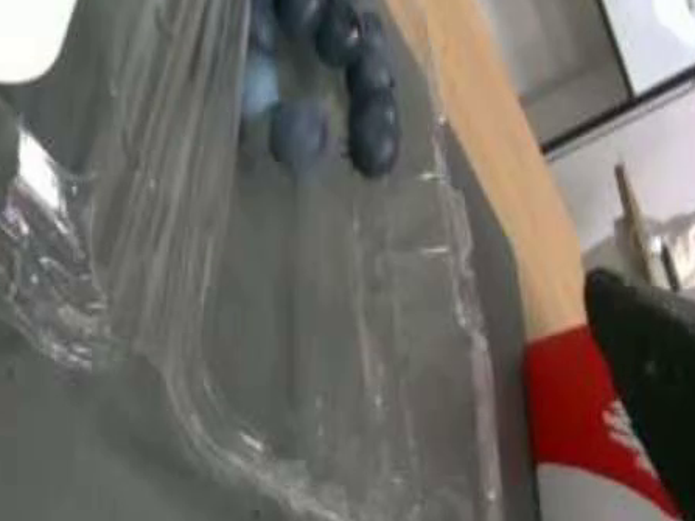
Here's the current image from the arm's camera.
Report the depth value at pixel [3, 512]. Measure in centimetres. No need to be exact. Reply in plain English. The depth at pixel [3, 512] is 13 cm.
How much distance separates the camera from pixel [81, 378] (centimetres)? No need to be exact. Reply in plain English. Pixel [81, 378] has a depth from the camera of 16 cm.
Give the depth of pixel [120, 81] relative to the camera. Measure in centimetres. No need to be exact. Reply in plain English. Along the camera's viewing axis, pixel [120, 81] is 20 cm out.
Say which is nearer to the lens: pixel [171, 220] or pixel [293, 202]. Reply in plain English. Of pixel [293, 202] and pixel [171, 220], the one nearer the lens is pixel [171, 220].
Along the viewing direction, how far away is pixel [302, 456] (centimetres)? No need to be exact. Reply in plain English. The picture puts pixel [302, 456] at a depth of 23 cm.
What's the distance to pixel [554, 416] from the camera position (centimetres)? No need to be exact. Reply in plain English. The camera is separated from pixel [554, 416] by 47 cm.
Length of the straight line joining pixel [3, 512] and pixel [171, 220] (centimetres)? No need to be exact. Reply in plain English. Taking depth into account, pixel [3, 512] and pixel [171, 220] are 9 cm apart.
